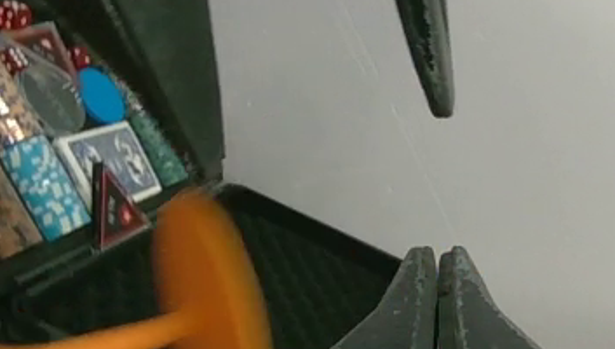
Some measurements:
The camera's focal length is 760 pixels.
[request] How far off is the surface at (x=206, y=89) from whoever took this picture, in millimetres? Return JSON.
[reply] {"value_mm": 201}
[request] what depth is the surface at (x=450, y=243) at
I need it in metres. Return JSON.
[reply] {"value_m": 0.734}
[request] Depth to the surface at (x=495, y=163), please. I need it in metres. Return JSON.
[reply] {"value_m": 0.708}
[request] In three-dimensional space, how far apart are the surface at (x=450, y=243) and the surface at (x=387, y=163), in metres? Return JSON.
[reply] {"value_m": 0.101}
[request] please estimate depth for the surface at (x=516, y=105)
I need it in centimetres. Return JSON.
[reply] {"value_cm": 69.4}
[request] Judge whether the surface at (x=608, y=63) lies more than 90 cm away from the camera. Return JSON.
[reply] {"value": false}
